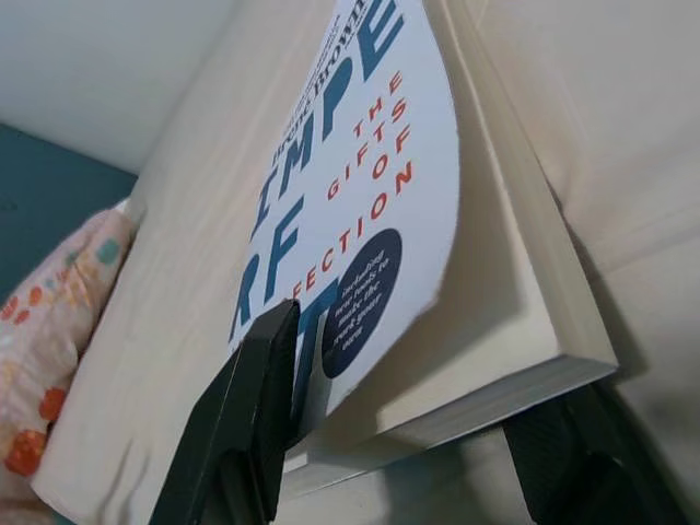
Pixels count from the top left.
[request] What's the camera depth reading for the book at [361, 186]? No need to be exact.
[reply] 12 centimeters.
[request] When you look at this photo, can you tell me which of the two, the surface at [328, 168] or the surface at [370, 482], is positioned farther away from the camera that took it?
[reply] The surface at [328, 168].
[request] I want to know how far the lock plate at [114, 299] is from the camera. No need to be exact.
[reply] No lock plate in this image.
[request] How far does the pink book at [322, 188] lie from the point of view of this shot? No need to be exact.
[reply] Not in view.
